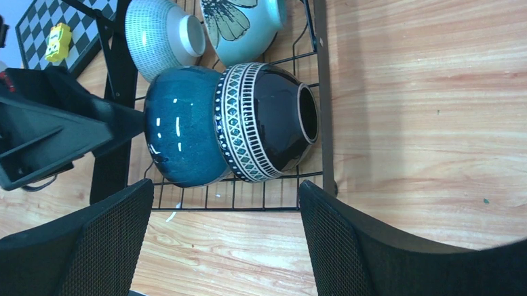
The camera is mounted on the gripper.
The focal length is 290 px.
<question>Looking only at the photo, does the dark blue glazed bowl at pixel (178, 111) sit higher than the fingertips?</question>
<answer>Yes.</answer>
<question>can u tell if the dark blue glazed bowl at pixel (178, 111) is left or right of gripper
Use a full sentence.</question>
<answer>In the photo, the dark blue glazed bowl at pixel (178, 111) is found to the left of the gripper.</answer>
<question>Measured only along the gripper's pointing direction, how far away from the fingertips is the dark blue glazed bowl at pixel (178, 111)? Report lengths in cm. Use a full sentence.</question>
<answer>Along the tool axis, the dark blue glazed bowl at pixel (178, 111) sits beyond the tool tip by 9.5cm.</answer>
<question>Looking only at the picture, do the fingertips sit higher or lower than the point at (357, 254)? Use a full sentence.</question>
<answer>The fingertips are higher in the picture.</answer>
